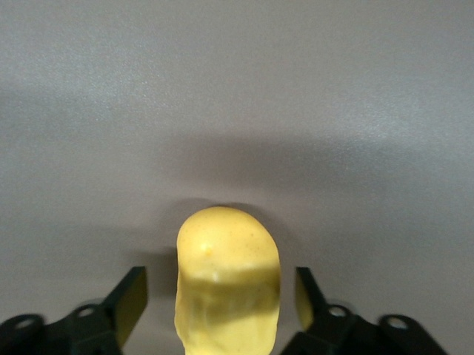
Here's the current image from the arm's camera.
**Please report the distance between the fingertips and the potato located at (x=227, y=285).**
Approximately 1.6 in.

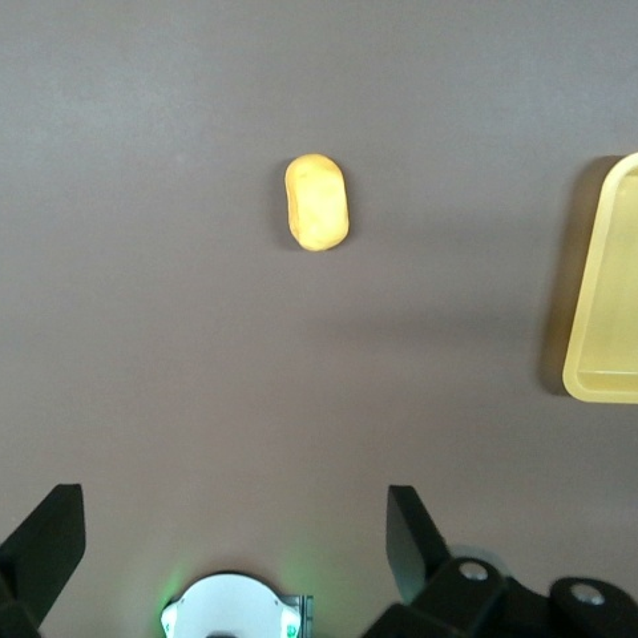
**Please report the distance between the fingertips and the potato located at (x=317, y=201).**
Approximately 14.7 in.

